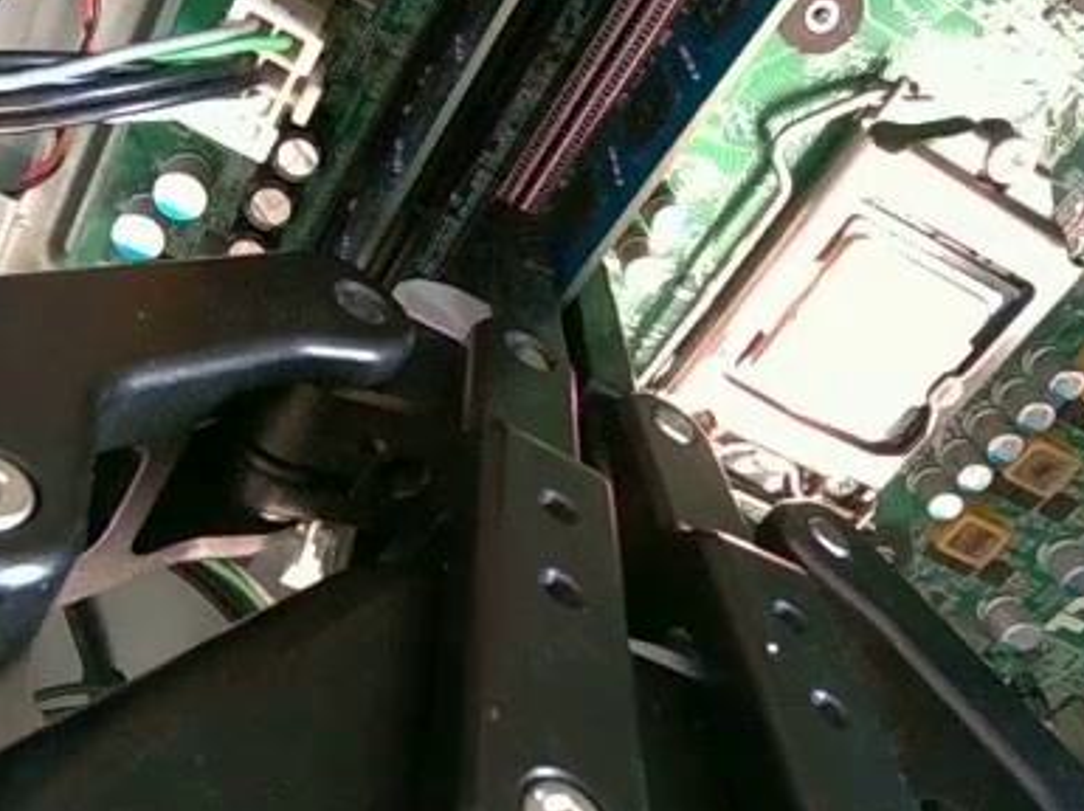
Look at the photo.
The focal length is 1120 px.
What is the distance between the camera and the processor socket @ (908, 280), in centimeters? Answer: About 17.4 centimeters.
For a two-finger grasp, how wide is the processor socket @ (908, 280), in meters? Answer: About 0.054 meters.
